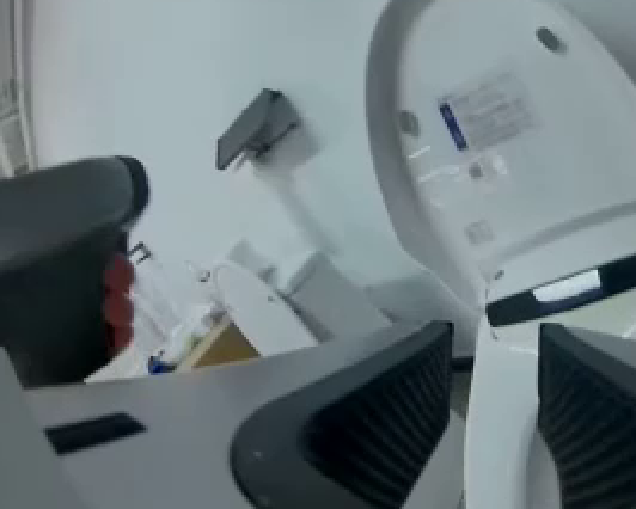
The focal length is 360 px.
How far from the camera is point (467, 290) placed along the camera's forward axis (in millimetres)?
626

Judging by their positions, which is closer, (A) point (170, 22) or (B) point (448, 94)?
(B) point (448, 94)

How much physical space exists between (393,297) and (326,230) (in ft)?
0.91

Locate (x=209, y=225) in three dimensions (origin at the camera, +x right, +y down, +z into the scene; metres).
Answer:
(-0.418, -0.099, 1.515)

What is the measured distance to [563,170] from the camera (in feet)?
1.43

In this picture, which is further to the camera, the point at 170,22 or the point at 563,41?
the point at 170,22

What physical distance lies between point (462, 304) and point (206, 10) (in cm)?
89.2

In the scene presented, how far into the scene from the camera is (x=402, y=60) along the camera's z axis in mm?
523

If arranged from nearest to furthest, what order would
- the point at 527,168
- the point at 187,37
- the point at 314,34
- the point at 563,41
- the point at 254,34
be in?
the point at 563,41 → the point at 527,168 → the point at 314,34 → the point at 254,34 → the point at 187,37

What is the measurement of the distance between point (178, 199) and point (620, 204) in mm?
1530

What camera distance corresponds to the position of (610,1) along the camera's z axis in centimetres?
30.0

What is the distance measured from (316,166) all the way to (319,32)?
33.6 centimetres

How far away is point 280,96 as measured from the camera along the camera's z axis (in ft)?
2.77

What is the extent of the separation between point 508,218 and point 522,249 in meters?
0.06

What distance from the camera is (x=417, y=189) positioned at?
0.61m

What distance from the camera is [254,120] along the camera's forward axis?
869mm

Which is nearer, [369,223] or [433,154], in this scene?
[433,154]

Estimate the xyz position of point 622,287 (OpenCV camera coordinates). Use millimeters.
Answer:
(400, 74, 388)

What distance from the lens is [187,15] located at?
0.89m

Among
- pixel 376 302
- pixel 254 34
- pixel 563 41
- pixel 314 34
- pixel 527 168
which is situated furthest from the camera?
pixel 376 302

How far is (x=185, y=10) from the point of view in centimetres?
88.3

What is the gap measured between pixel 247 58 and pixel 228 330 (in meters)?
0.77

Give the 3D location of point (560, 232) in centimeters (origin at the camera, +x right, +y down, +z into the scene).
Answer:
(37.1, -1.7, 48.8)
